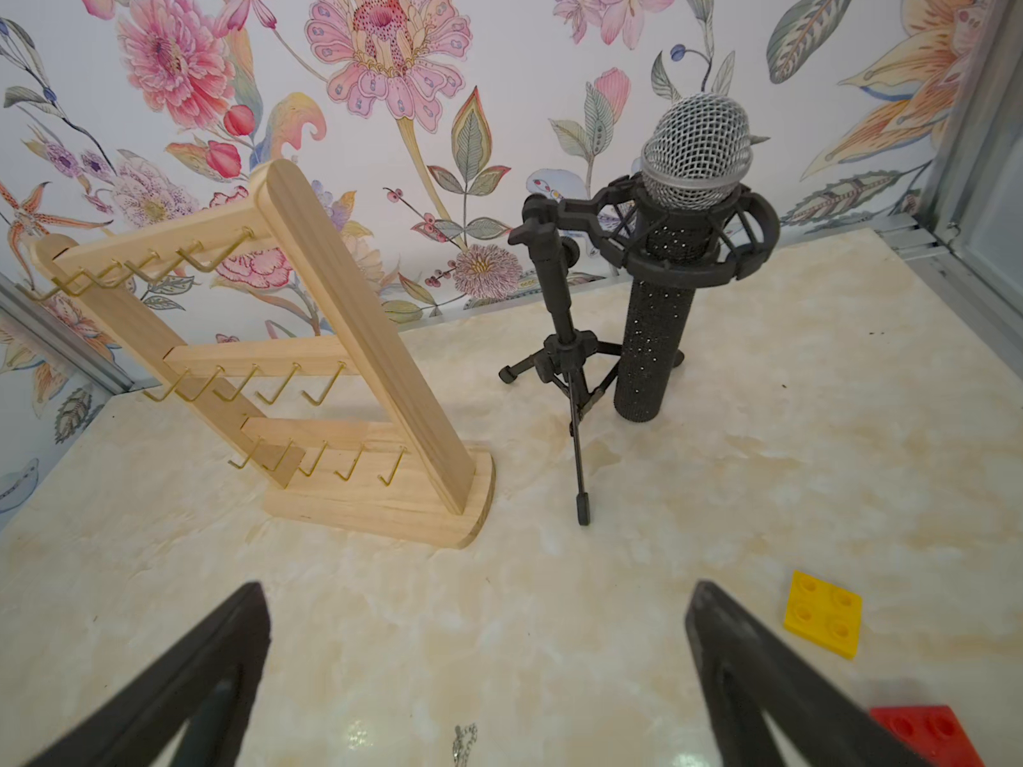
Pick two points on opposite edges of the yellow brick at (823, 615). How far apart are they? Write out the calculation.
Actual size ≈ 3.3 cm
Edge pixels: (813, 642), (835, 586)
Apparent size = sqrt((835 - 813)^2 + (642 - 586)^2) = 60 px
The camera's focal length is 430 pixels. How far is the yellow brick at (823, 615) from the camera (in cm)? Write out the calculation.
Distance from the camera = focal length * actual size / apparent size = 430 * 3.3 / 60 = 23.6 cm
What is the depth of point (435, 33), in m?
0.39
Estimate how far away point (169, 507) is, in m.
0.51
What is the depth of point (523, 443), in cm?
40.1
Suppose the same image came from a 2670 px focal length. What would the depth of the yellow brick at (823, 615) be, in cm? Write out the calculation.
Distance from the camera = focal length * actual size / apparent size = 2670 * 3.3 / 60 = 146.8 cm
